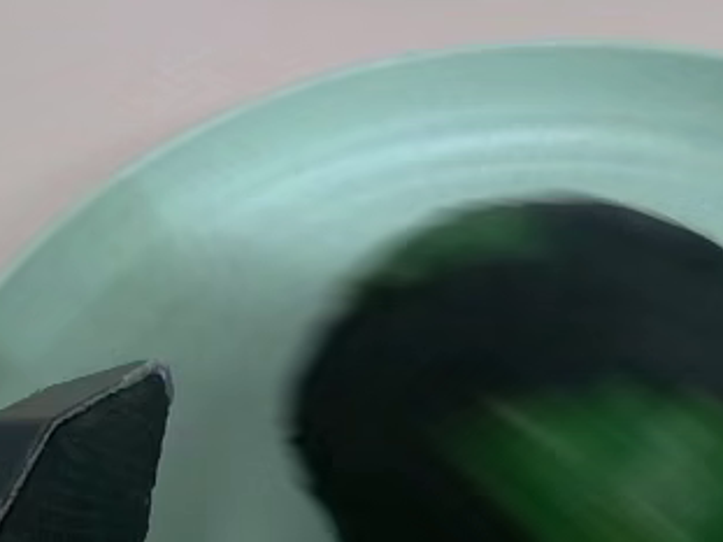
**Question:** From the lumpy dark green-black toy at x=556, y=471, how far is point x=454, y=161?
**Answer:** 10.5 cm

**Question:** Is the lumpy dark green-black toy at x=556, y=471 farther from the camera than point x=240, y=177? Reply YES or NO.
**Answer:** NO

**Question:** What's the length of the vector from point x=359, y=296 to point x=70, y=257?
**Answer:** 7.0 cm

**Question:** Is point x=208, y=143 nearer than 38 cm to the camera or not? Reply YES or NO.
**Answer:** YES

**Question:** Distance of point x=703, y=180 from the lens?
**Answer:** 17.2 cm

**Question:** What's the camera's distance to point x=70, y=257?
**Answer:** 15.8 cm

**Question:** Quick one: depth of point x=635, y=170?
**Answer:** 17.5 cm

